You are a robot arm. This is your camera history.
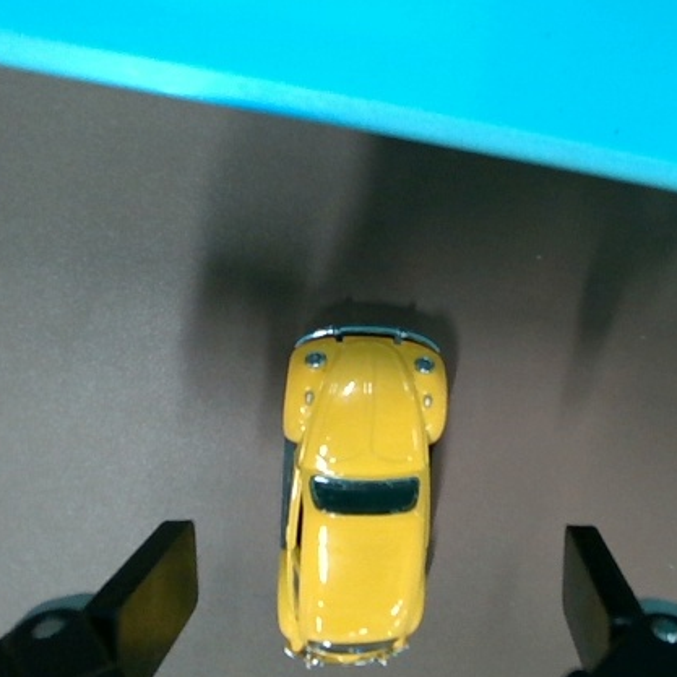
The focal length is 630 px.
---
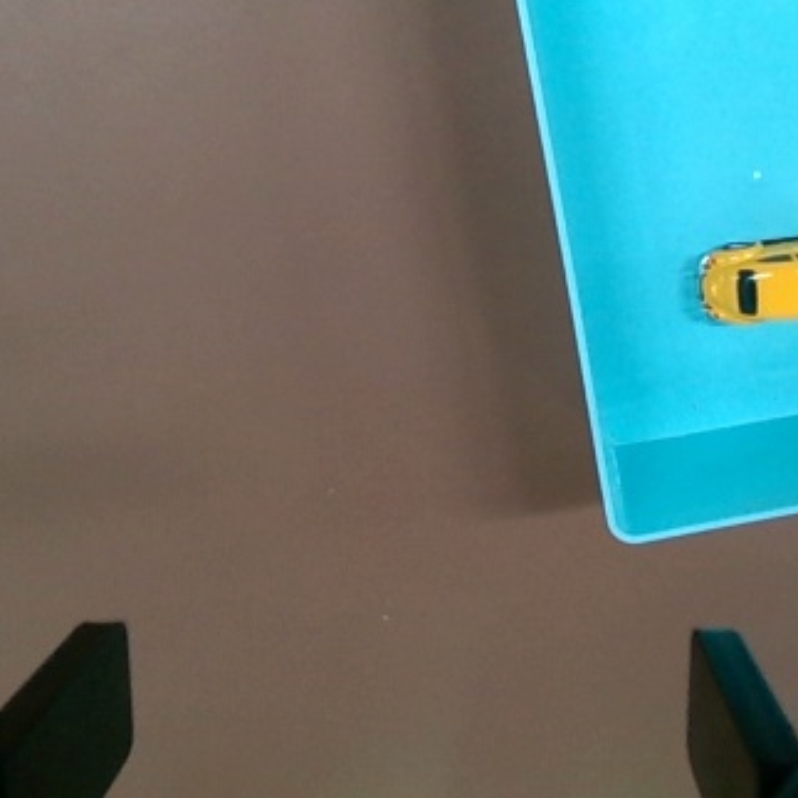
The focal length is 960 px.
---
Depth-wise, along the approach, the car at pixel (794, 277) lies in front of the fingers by 0.38 m.
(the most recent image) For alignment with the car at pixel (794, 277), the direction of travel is right.
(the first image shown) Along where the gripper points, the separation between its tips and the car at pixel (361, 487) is 0.02 m.
